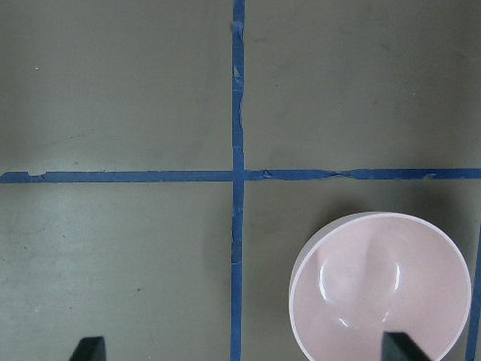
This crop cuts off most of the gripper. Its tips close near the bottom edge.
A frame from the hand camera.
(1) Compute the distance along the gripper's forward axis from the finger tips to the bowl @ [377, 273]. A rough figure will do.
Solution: Approximately 264 millimeters.
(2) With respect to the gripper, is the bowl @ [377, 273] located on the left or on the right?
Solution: Right, as far as I can tell.
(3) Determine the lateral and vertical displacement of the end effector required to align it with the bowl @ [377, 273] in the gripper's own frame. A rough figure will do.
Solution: The gripper should go 148 millimeters to the right and 54 millimeters down.
